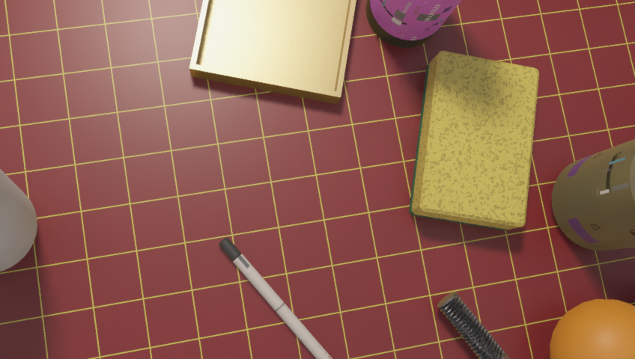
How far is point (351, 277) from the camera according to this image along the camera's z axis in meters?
0.442

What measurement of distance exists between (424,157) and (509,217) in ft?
0.215

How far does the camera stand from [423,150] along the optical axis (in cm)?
44.1

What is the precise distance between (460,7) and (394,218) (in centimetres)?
15.8

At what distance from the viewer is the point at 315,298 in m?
0.437

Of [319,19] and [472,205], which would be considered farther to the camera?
[319,19]

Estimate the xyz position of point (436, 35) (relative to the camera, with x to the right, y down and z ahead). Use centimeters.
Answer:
(8.3, -10.1, 47.6)

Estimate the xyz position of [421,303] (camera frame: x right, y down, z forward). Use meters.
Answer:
(0.068, 0.081, 0.445)

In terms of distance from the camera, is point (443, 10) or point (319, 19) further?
point (319, 19)

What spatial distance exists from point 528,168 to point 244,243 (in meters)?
0.188

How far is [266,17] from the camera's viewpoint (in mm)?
460

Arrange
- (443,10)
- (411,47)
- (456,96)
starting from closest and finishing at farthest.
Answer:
(443,10) → (456,96) → (411,47)

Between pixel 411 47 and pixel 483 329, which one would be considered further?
pixel 411 47

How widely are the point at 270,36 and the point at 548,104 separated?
0.654ft

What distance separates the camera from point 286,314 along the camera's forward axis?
426 mm

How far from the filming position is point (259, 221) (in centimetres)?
44.0

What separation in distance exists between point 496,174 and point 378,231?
0.084 meters

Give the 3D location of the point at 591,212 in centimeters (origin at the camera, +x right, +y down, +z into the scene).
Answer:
(16.6, 2.0, 41.5)

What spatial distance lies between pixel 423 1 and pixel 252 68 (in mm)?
122

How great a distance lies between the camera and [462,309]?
1.408 ft

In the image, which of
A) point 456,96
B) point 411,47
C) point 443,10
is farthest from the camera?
point 411,47

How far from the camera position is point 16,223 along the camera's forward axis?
35.9 cm

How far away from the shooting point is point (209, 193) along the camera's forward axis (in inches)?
17.30
